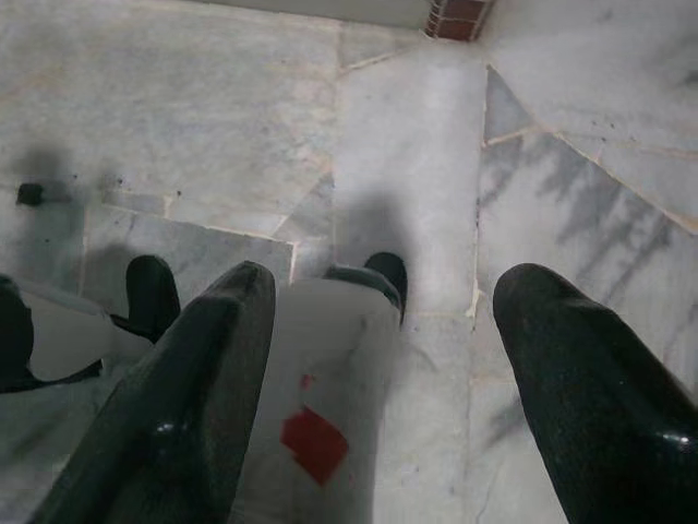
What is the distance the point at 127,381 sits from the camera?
0.197 ft

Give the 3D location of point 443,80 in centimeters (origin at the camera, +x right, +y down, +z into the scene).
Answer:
(13.6, -25.0, 62.8)

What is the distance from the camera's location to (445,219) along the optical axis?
63.0 cm

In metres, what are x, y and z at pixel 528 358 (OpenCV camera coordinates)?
(0.034, 0.019, 0.084)

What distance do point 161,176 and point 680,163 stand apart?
2.423 ft

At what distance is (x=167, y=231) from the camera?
26.11 inches

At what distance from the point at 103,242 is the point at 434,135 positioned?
1.699ft

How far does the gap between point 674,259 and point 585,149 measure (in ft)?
0.644

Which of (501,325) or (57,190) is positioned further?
(57,190)

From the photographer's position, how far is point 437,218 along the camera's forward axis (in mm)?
631

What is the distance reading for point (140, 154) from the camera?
2.179 feet

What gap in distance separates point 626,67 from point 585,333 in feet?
2.302

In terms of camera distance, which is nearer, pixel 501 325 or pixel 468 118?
pixel 501 325

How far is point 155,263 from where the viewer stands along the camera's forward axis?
64.7 cm

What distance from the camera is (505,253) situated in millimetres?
625

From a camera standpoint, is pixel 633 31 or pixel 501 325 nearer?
pixel 501 325

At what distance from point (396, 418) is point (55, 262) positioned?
0.566 m

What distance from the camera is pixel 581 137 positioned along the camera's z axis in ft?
2.026

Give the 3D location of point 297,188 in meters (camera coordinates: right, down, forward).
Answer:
(-0.074, -0.100, 0.648)

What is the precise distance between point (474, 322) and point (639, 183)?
29.9cm

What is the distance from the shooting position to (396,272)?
61.4 centimetres
